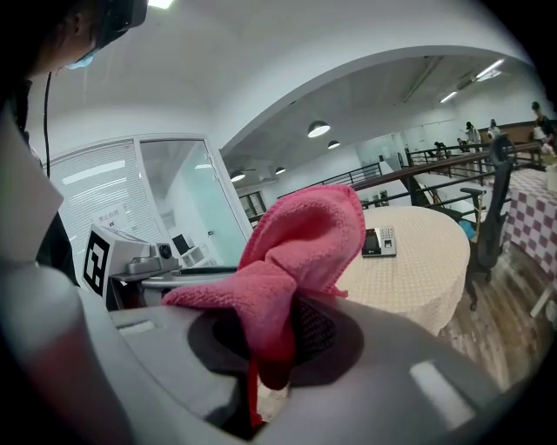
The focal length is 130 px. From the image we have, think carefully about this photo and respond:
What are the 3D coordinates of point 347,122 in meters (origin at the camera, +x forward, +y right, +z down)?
(4.788, 3.133, -4.611)

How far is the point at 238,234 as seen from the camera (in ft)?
6.619

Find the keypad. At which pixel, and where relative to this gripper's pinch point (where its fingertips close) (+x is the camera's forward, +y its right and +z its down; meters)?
(380,242), offset (0.405, 0.470, 0.038)

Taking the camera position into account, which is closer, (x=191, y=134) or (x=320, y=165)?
(x=191, y=134)

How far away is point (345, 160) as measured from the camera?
600.4cm

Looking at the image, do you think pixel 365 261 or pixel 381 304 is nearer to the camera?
pixel 381 304

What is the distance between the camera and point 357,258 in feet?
1.933

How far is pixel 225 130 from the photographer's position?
5.593ft

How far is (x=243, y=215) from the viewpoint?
6.635ft

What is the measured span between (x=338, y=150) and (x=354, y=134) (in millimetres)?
1171

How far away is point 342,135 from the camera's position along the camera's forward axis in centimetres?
529.3

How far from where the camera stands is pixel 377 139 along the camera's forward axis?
5231mm

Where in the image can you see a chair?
(498, 196)

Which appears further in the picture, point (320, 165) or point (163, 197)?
point (320, 165)

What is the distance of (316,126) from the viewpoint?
2405 millimetres

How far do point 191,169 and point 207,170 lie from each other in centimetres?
24.1

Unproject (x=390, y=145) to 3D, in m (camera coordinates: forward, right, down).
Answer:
(4.984, 5.695, -3.993)

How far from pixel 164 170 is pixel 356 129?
287.06 inches

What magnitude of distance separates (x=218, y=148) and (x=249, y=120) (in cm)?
72.5
